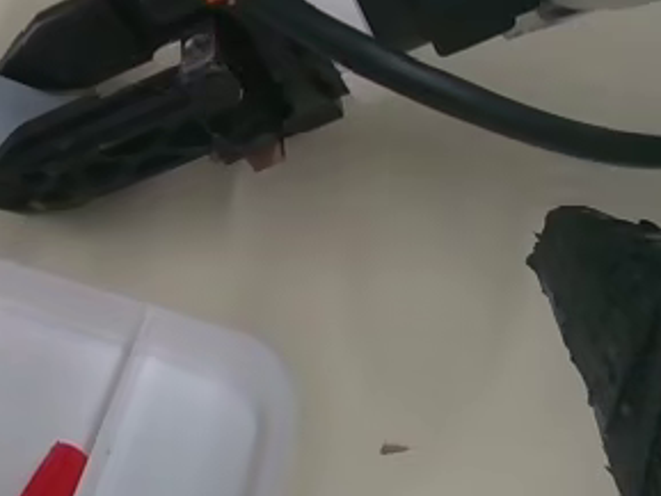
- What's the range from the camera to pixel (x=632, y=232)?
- Depth: 0.094 metres.
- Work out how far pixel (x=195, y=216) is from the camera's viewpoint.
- About 0.250 metres.
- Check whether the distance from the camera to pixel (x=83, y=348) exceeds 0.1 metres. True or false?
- True.
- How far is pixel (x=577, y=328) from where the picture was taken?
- Approximately 0.101 metres.
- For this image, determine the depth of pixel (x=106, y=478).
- Depth: 0.198 metres.
